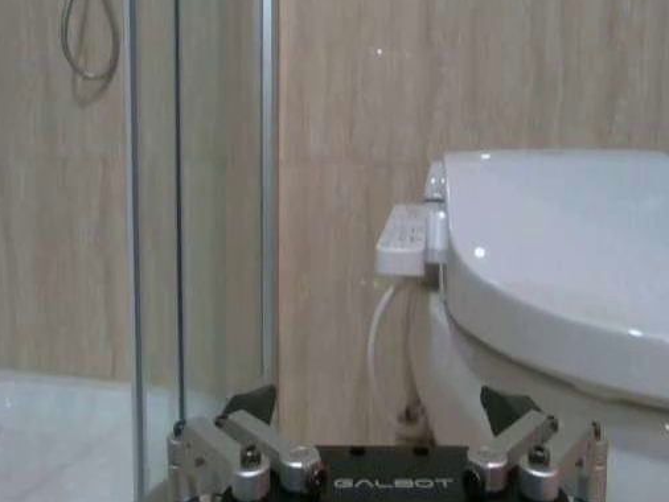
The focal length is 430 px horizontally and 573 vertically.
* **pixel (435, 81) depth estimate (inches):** 38.9
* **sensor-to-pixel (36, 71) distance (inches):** 45.6
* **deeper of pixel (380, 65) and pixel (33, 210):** pixel (33, 210)
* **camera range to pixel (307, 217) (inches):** 41.8
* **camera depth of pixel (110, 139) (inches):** 44.7
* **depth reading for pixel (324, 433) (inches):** 42.5
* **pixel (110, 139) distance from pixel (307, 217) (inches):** 21.3
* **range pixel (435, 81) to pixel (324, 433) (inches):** 27.6
